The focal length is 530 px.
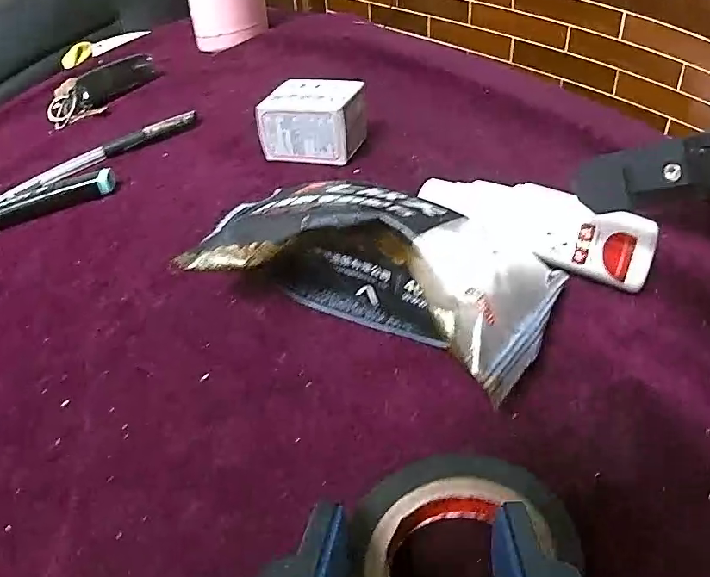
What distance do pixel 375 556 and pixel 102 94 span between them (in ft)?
1.33

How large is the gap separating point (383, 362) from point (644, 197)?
0.10m

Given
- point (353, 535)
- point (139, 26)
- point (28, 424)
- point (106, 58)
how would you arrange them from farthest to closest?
point (139, 26), point (106, 58), point (28, 424), point (353, 535)

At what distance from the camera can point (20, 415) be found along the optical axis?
0.17 m

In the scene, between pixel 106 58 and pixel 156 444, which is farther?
pixel 106 58

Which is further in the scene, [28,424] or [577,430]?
[28,424]

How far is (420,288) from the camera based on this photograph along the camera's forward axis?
0.500 ft

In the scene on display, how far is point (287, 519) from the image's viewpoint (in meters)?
0.14

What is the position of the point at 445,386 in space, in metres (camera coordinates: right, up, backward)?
(0.029, -0.031, -0.167)

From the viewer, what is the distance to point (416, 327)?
0.17 meters

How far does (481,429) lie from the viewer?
154mm

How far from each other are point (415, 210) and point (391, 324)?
41 millimetres

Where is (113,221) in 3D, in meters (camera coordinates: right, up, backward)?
(-0.127, 0.039, -0.258)

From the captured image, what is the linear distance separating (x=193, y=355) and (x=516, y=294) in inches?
4.51

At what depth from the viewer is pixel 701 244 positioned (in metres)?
0.21

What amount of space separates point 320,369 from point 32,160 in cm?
31.0

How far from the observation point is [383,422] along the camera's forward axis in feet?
0.52

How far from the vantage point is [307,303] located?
19.6 centimetres

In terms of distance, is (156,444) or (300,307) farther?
(300,307)

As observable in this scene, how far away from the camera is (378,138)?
0.29 metres

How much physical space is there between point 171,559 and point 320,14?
0.49 metres

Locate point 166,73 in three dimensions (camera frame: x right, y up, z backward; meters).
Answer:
(-0.164, 0.191, -0.414)

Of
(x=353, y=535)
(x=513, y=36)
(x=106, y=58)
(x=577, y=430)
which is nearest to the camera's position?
(x=353, y=535)
